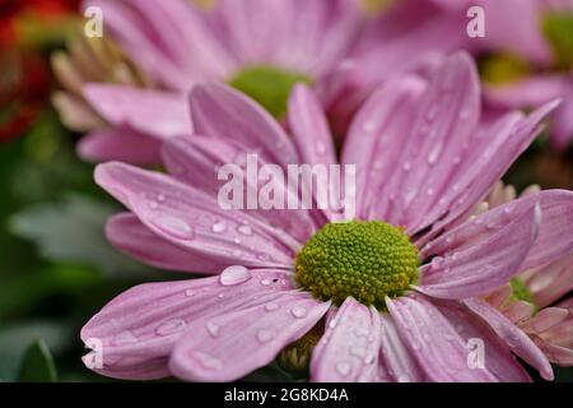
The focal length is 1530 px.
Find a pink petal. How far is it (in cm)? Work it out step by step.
Pixel: (171, 316)
Edges: (87, 342), (283, 273)
Size in pixels = √((283 − 87)² + (342 − 273)²) = 208 px
Real size ≈ 2.6 cm
Depth = focal length × real size / size in pixels = 1530 × 2.6 / 208 = 19.1 cm
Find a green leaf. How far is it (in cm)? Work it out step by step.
Pixel: (73, 233)
Edges: (18, 213), (140, 267)
Size in pixels = √((140 − 18)² + (267 − 213)²) = 133 px
Real size ≈ 2.4 cm
Depth = focal length × real size / size in pixels = 1530 × 2.4 / 133 = 27.6 cm
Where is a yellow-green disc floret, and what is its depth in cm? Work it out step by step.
Pixel: (358, 263)
Edges: (296, 265), (418, 260)
Size in pixels = √((418 − 296)² + (265 − 260)²) = 122 px
Real size ≈ 1.6 cm
Depth = focal length × real size / size in pixels = 1530 × 1.6 / 122 = 20.1 cm
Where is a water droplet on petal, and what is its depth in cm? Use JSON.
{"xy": [175, 227], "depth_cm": 20.3}
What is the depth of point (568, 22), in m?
0.295
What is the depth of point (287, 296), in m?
0.194
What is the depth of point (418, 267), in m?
0.201
